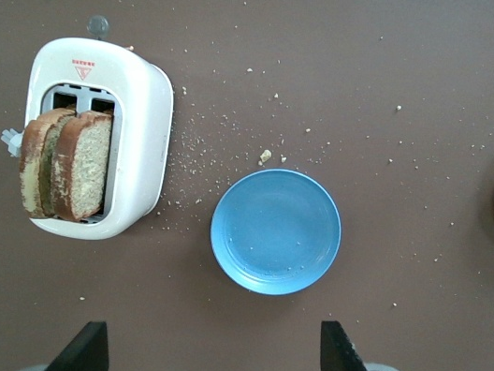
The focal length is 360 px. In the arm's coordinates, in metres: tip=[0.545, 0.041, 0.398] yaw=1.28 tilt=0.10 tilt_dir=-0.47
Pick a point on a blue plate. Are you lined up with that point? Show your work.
Blue plate: at (275, 230)
Where the gripper would land: (235, 184)
Offset right in the image ≈ 0.060 m
Offset up in the image ≈ -0.076 m
Image right, in the arm's axes = (cos(yaw), sin(yaw)) = (cos(1.28), sin(1.28)) = (0.287, 0.958)
Image up, in the arm's axes = (-sin(yaw), cos(yaw)) = (-0.958, 0.287)
Move = offset right × image right + offset up × image up = 0.060 × (0.287, 0.958) + (-0.076) × (-0.958, 0.287) = (0.090, 0.036) m
New position = tip + move = (0.545, 0.041) + (0.090, 0.036) = (0.635, 0.077) m
Distance to move = √(0.090² + 0.036²) = 0.097 m
Lined up (within 0.02 m)? 0.097 ≥ 0.02, so no
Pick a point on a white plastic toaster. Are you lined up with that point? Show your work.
White plastic toaster: at (98, 75)
Where the gripper would land: (235, 184)
Offset right in the image ≈ -0.137 m
Offset up in the image ≈ 0.142 m
Image right, in the arm's axes = (cos(yaw), sin(yaw)) = (cos(1.28), sin(1.28)) = (0.287, 0.958)
Image up, in the arm's axes = (-sin(yaw), cos(yaw)) = (-0.958, 0.287)
Move = offset right × image right + offset up × image up = -0.137 × (0.287, 0.958) + 0.142 × (-0.958, 0.287) = (-0.175, -0.090) m
New position = tip + move = (0.545, 0.041) + (-0.175, -0.090) = (0.370, -0.049) m
Distance to move = √((-0.175)² + (-0.090)²) = 0.197 m
Lined up (within 0.02 m)? 0.197 ≥ 0.02, so no
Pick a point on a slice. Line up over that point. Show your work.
Slice: at (42, 131)
Where the gripper would land: (235, 184)
Offset right in the image ≈ -0.169 m
Offset up in the image ≈ 0.086 m
Image right, in the arm's axes = (cos(yaw), sin(yaw)) = (cos(1.28), sin(1.28)) = (0.287, 0.958)
Image up, in the arm's axes = (-sin(yaw), cos(yaw)) = (-0.958, 0.287)
Move = offset right × image right + offset up × image up = -0.169 × (0.287, 0.958) + 0.086 × (-0.958, 0.287) = (-0.131, -0.137) m
New position = tip + move = (0.545, 0.041) + (-0.131, -0.137) = (0.414, -0.096) m
Distance to move = √((-0.131)² + (-0.137)²) = 0.190 m
Lined up before the move (within 0.02 m)? 0.190 ≥ 0.02, so no
